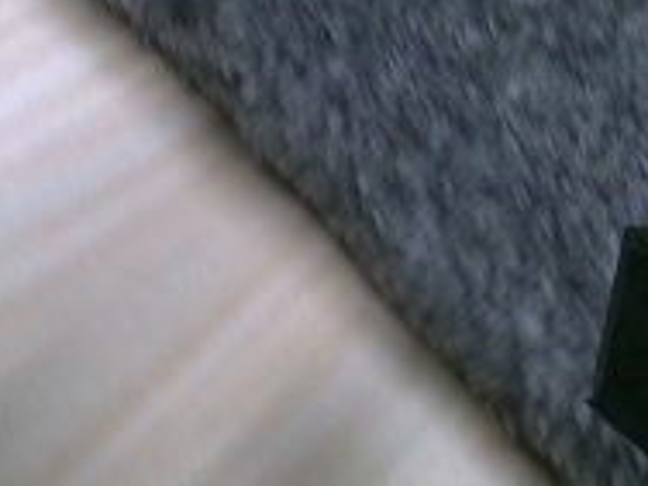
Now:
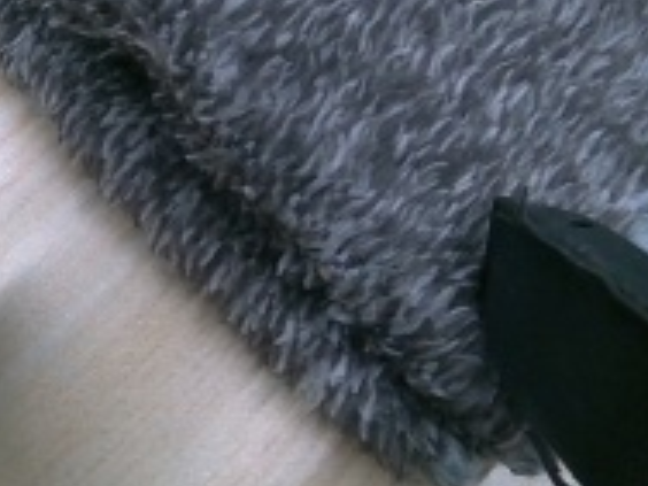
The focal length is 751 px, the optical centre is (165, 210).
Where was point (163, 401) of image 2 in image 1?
out of view
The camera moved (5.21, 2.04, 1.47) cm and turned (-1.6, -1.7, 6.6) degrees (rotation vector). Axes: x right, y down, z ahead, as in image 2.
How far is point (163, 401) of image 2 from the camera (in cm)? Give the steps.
In image 1: out of view, so can't triangulate
Estimated depth ≈ 10.5 cm
